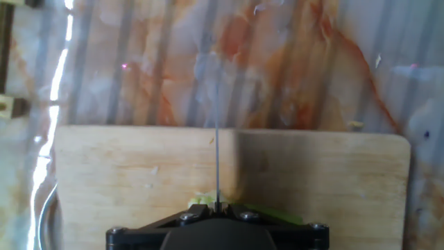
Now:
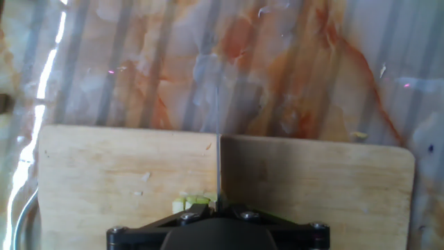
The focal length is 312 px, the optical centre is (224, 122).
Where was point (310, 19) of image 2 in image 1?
[305, 14]
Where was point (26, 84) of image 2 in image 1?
[40, 88]
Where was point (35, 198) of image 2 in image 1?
[55, 192]
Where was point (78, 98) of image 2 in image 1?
[88, 99]
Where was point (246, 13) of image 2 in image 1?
[242, 12]
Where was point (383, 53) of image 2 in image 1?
[378, 44]
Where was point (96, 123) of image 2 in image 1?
[106, 122]
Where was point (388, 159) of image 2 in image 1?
[384, 147]
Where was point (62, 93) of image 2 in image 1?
[73, 95]
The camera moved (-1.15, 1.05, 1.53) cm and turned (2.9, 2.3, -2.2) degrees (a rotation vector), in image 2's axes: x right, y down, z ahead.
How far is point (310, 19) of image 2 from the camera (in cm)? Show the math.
Same point in image 1: (305, 14)
Lens distortion: small
Without the rotation = (305, 14) rotated by (-2.9, -2.3, 2.2) degrees = (294, 35)
Parallax in x = 294 − 310 = -16 px
Pixels from centre = 294 − 224 = 70 px
Depth = (focal length × move right − pixels from centre × move ahead) ÷ parallax = (312 × (-1.15) − 70 × 1.53) ÷ (-16) = (-358.8 − 107.1) ÷ (-16) = -465.9 ÷ (-16) = 29.1 cm
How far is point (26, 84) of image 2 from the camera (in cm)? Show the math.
Same point in image 1: (40, 88)
Lens distortion: small
Without the rotation = (40, 88) rotated by (-2.9, -2.3, 2.2) degrees = (25, 96)
Parallax in y = 96 − 84 = 12 px
Pixels from centre = 96 − 122 = -26 px
Depth = (focal length × move down − pixels from centre × move ahead) ÷ parallax = (312 × 1.05 − (-26) × 1.53) ÷ 12 = (327.6 − (-39.78)) ÷ 12 = 367.38 ÷ 12 = 30.6 cm
